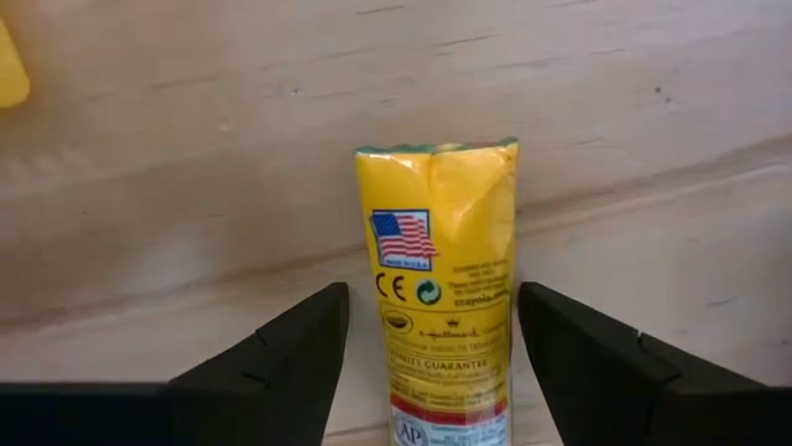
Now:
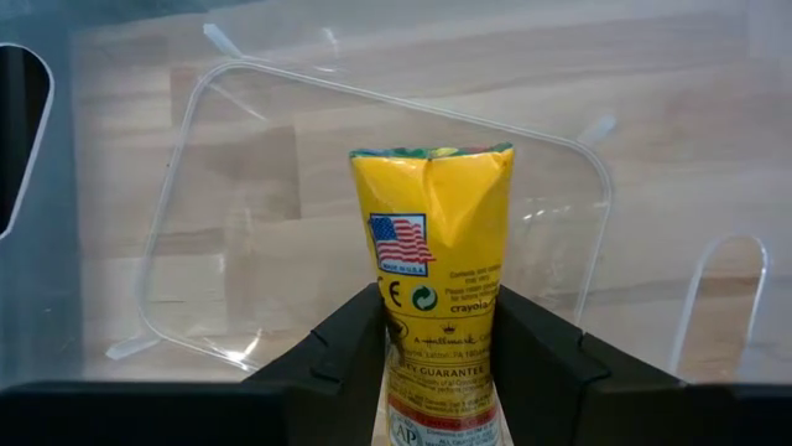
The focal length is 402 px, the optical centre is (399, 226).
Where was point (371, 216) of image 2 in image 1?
moved
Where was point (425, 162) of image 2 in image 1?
moved
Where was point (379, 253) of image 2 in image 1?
moved
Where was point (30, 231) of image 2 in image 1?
out of view
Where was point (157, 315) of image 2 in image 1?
out of view
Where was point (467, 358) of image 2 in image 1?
moved
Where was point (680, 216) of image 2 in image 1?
out of view
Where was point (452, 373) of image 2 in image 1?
moved
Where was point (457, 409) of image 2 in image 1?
moved
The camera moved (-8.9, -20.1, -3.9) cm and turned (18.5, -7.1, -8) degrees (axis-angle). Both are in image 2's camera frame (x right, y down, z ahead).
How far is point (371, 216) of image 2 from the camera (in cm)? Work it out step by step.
Same point in image 1: it moved, so can't triangulate
Depth by eye ≈ 8.8 cm
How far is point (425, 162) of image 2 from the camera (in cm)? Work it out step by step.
Same point in image 1: it moved, so can't triangulate
Depth by eye ≈ 8.2 cm
